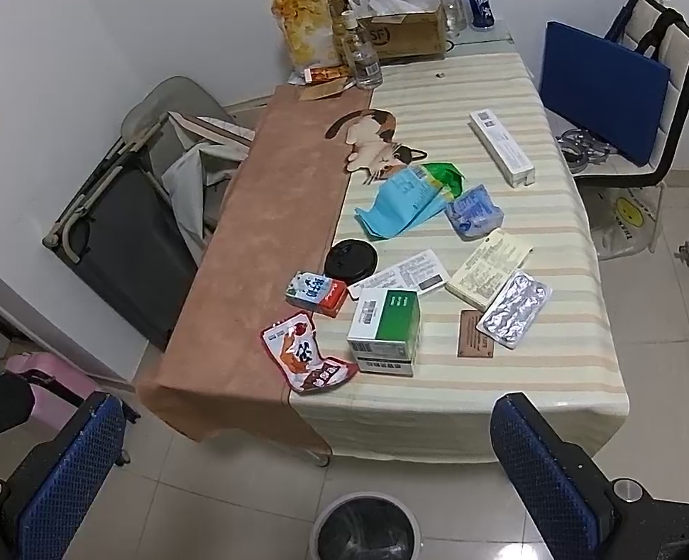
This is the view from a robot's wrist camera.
Q: Which is further off, point (140,384) or point (99,514)?
[A] point (99,514) [B] point (140,384)
A: A
Q: Which is further off, point (232,25) or point (2,169)?
[A] point (2,169) [B] point (232,25)
A: B
Q: Which is further off, point (24,154) or point (496,299)?
[A] point (24,154) [B] point (496,299)
A: A
Q: What's the depth to point (321,45)?
[A] 112.0 centimetres [B] 191.6 centimetres
A: A
Q: How far apart, point to point, are point (321,45) and point (99,514)?
[A] 176.4 centimetres [B] 304.4 centimetres
A: A
Q: How far is point (140,384) located from point (232,25)?
[A] 183.1 centimetres [B] 121.6 centimetres
A: B
